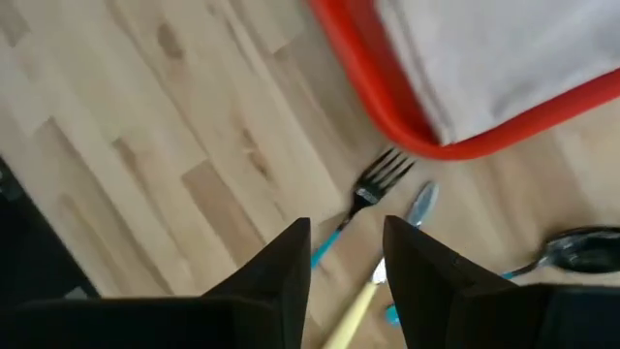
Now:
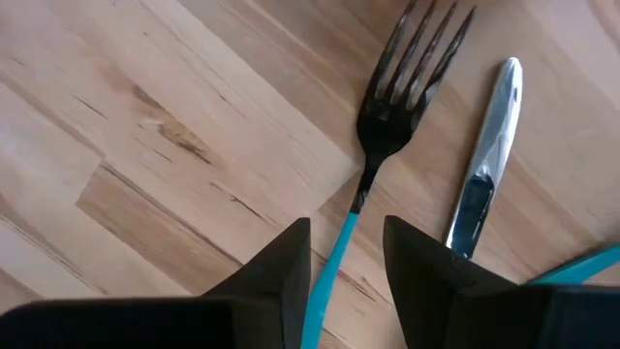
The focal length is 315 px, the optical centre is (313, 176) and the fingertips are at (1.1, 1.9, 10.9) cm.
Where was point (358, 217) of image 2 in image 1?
[340, 233]
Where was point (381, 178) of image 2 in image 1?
[357, 217]
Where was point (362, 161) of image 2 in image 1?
[351, 206]
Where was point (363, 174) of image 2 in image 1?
[349, 212]
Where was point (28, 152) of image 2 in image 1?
[167, 141]
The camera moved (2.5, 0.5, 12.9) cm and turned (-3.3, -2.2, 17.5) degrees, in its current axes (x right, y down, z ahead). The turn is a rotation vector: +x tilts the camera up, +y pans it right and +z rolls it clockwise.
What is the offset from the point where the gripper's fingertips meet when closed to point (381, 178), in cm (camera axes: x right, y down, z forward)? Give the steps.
Same point in image 1: (357, 217)
Lens distortion: small
Corrected for the turn = (357, 217) rotated by (3.3, 2.2, -17.5) degrees = (377, 182)
Parallax in x = 377 − 381 = -4 px, too small to triangulate
Depth ≈ 14.9 cm
Right of the camera = (x − centre x) × depth ÷ focal length = (381 − 313) × 14.9 ÷ 315 = 3.2 cm
Down from the camera = (y − centre y) × depth ÷ focal length = (178 − 176) × 14.9 ÷ 315 = 0.1 cm
Offset = (right, down, depth) − fingertips = (3.2, 0.1, 14.9) − (1.1, 1.9, 10.9) = (2.1, -1.8, 4.0) cm
Would the fingertips close on that exact spot? no
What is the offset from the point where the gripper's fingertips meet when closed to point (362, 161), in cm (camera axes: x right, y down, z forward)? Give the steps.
Same point in image 1: (351, 206)
Lens distortion: small, but the parallax is too slight for a reliable depth
Depth ≈ 14.7 cm
Right of the camera = (x − centre x) × depth ÷ focal length = (362 − 313) × 14.7 ÷ 315 = 2.3 cm
Down from the camera = (y − centre y) × depth ÷ focal length = (161 − 176) × 14.7 ÷ 315 = -0.7 cm
Offset = (right, down, depth) − fingertips = (2.3, -0.7, 14.7) − (1.1, 1.9, 10.9) = (1.2, -2.6, 3.8) cm
Would the fingertips close on that exact spot? no
